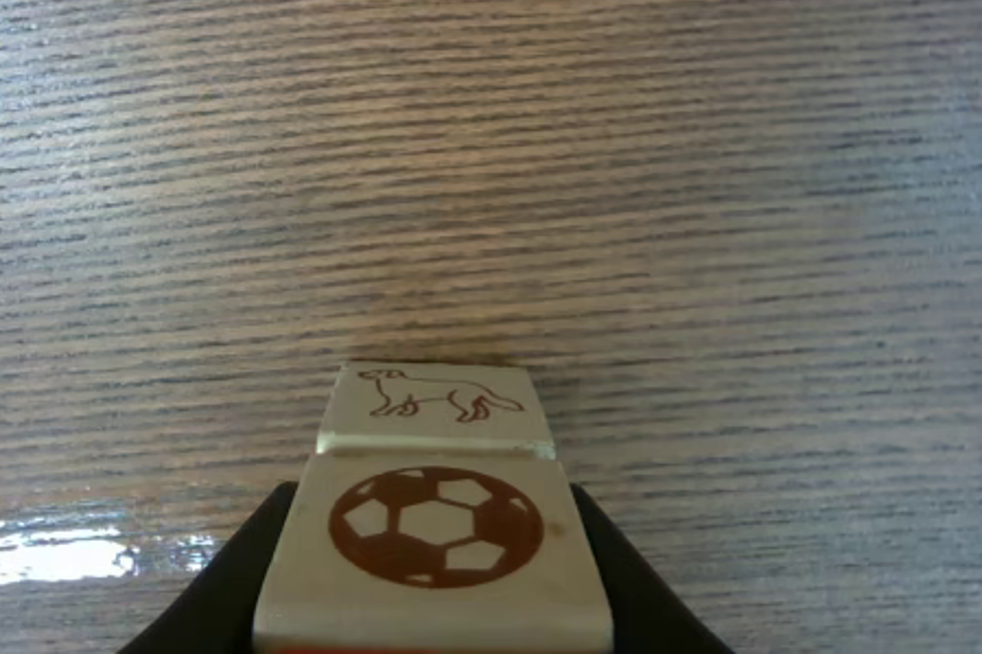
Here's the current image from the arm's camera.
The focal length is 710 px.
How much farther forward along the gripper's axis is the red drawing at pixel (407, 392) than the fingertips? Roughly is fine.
roughly 0.02 metres

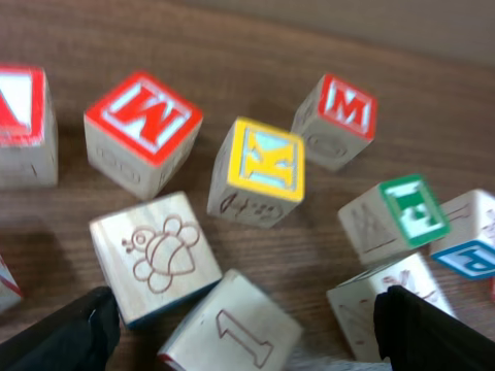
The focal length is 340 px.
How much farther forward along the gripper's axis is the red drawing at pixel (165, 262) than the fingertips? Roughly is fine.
roughly 0.01 metres

